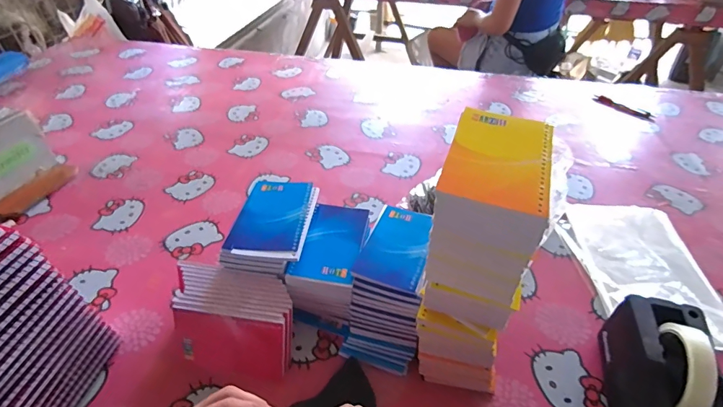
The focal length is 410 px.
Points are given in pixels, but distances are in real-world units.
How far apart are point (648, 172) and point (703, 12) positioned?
133.5 cm

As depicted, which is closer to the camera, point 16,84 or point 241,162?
point 241,162

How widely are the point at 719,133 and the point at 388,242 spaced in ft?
2.86

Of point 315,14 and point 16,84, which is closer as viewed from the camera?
point 16,84

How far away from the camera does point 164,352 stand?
1.613 ft

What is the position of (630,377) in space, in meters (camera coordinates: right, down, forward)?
(0.282, 0.182, 0.427)

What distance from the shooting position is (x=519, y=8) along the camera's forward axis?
1382 millimetres

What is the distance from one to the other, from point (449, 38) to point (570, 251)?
1.28m

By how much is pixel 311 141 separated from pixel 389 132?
0.17m

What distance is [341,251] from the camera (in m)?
0.52

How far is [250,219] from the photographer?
0.52 m

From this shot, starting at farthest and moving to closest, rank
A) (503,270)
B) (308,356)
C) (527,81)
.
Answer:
(527,81) > (308,356) > (503,270)

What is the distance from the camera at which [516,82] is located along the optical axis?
43.11 inches

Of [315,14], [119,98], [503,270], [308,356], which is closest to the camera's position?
[503,270]

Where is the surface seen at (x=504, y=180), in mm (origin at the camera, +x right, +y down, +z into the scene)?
(109, -17, 309)

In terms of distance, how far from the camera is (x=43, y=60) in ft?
3.75

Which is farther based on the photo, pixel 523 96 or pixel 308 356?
pixel 523 96

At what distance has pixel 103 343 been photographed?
1.584ft

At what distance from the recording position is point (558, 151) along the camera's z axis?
1.873 ft

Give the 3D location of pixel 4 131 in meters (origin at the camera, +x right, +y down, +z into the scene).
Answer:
(-0.591, -0.119, 0.673)

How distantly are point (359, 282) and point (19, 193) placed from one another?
0.64 metres

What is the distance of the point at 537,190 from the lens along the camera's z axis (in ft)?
0.99

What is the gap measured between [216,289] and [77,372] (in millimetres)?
169
